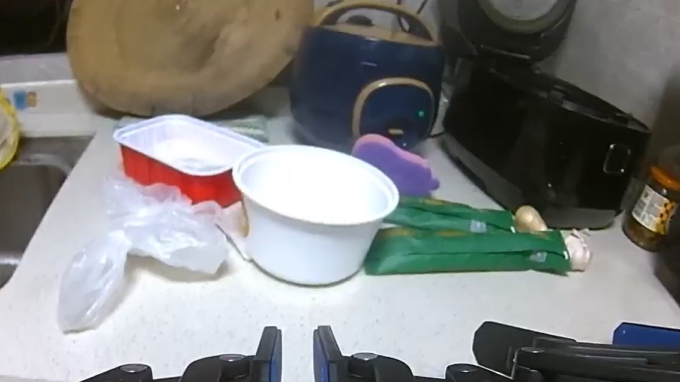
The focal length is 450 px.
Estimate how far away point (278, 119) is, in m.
0.75
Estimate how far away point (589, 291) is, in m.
0.42
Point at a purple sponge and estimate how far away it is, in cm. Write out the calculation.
Location: (406, 168)
Opposite edges: (363, 136), (431, 192)
Span in the image = √((431 - 363)² + (192 - 136)²) = 88 px
True span ≈ 10.6 cm
Depth = focal length · true span / span in the image = 450 · 10.6 / 88 = 54.2 cm
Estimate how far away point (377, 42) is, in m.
0.51
